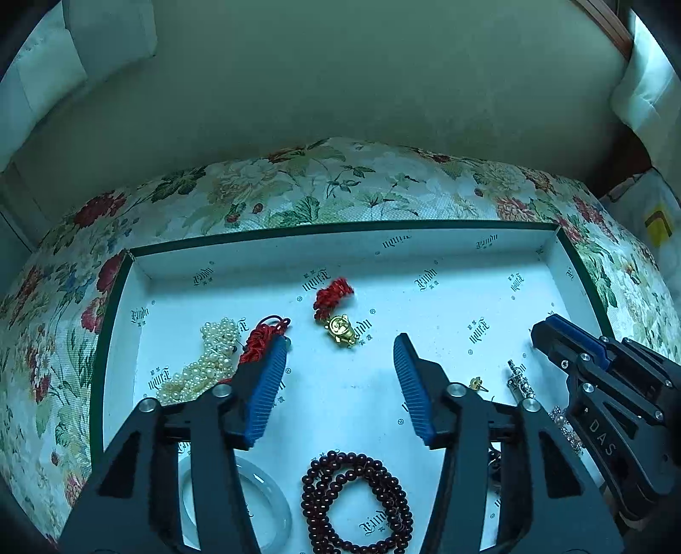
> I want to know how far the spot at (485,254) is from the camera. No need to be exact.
approximately 7 in
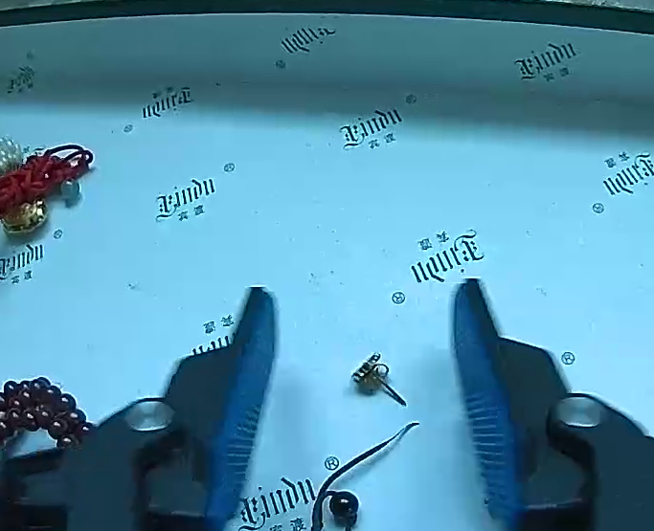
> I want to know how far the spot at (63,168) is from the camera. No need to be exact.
approximately 7 in
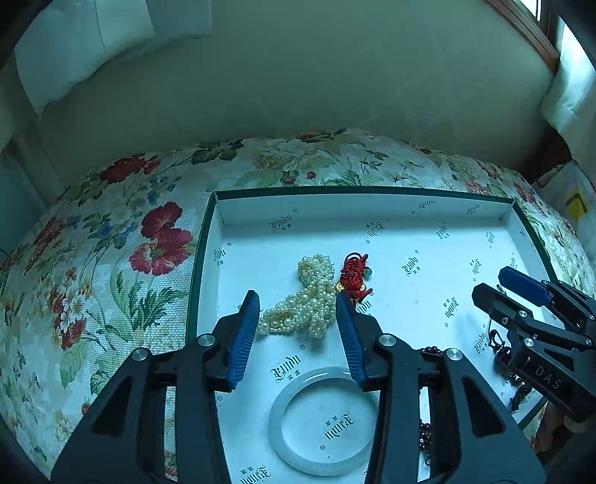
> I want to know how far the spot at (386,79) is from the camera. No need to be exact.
approximately 11 in
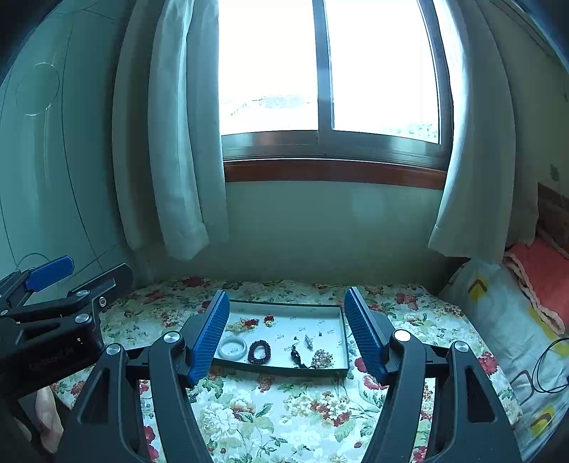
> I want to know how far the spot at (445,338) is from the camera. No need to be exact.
approximately 17 in
